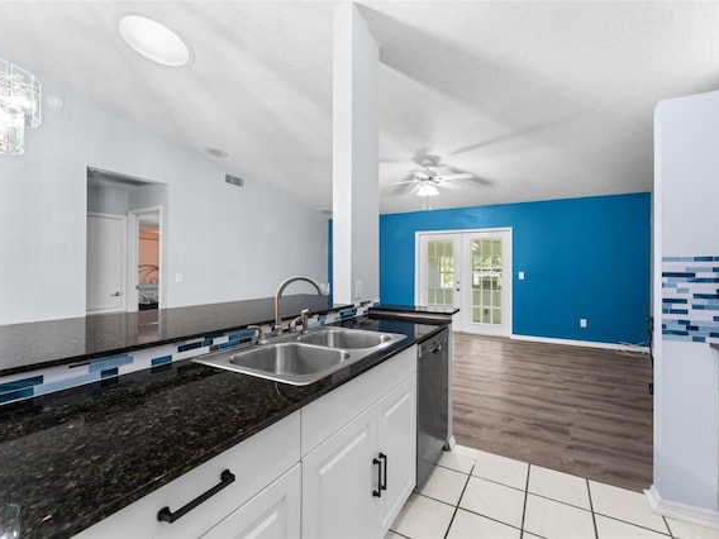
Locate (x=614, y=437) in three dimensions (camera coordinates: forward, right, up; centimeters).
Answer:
(235, 182, -119)

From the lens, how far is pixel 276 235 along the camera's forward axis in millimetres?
5901

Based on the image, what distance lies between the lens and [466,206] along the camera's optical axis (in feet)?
19.2

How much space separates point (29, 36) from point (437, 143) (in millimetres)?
3777

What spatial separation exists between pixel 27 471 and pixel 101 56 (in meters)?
3.83

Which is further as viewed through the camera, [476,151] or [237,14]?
[476,151]

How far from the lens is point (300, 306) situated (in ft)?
6.71

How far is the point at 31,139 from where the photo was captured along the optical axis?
335cm

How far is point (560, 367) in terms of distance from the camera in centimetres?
389

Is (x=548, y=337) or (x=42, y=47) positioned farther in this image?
(x=548, y=337)

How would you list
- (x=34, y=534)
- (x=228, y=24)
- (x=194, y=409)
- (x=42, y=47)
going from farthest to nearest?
(x=42, y=47) > (x=228, y=24) > (x=194, y=409) > (x=34, y=534)

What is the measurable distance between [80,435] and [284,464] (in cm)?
45

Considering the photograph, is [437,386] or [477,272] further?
[477,272]

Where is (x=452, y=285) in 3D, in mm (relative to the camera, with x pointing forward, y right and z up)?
(6069, 1693, -286)

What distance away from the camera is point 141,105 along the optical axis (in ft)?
12.3

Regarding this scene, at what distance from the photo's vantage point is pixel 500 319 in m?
5.59

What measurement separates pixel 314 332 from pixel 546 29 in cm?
221

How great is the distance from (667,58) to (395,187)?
10.9ft

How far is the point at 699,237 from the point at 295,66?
2.82 metres

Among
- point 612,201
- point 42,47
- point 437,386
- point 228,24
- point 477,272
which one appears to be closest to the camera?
point 437,386

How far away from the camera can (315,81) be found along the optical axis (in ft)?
9.27

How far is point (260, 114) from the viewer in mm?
3559

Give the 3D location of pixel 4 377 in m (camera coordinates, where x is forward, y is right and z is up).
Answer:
(0.89, -0.90, -0.28)
